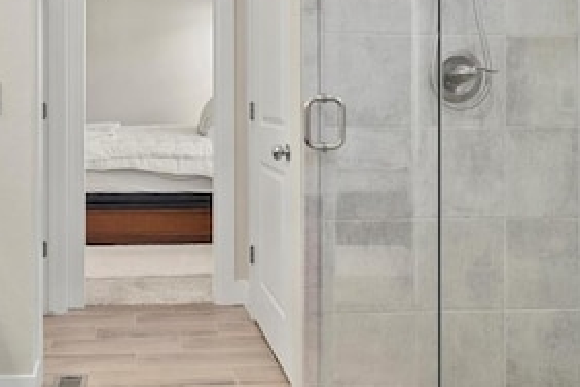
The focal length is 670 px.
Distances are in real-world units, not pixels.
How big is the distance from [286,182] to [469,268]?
3.19 feet

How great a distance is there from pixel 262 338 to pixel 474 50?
1875 mm

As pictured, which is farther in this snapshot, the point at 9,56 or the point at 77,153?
the point at 77,153

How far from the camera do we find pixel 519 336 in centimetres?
194

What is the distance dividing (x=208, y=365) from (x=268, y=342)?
14.3 inches

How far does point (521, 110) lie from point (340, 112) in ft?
1.74

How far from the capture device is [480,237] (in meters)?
1.85

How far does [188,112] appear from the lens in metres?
7.51

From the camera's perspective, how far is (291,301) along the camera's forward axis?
2.51 meters

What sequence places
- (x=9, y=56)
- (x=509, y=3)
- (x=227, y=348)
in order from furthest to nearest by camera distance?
(x=227, y=348)
(x=9, y=56)
(x=509, y=3)

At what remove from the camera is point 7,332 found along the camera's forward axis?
2.34 m

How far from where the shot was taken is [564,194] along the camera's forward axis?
193 centimetres

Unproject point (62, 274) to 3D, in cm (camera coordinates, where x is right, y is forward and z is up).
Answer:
(-119, 342, -43)

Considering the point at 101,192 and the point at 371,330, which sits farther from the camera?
the point at 101,192

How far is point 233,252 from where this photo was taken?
3.67 meters

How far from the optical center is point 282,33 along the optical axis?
2767 millimetres

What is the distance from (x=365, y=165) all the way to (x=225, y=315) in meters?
1.67

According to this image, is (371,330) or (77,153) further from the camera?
(77,153)

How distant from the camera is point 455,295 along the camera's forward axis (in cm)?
185

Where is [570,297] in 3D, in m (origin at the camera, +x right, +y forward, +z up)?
(0.71, 1.96, -0.26)

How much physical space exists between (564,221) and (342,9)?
33.7 inches

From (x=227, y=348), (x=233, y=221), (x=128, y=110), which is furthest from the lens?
(x=128, y=110)

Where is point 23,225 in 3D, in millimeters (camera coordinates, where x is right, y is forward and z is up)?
(-955, 2303, -121)
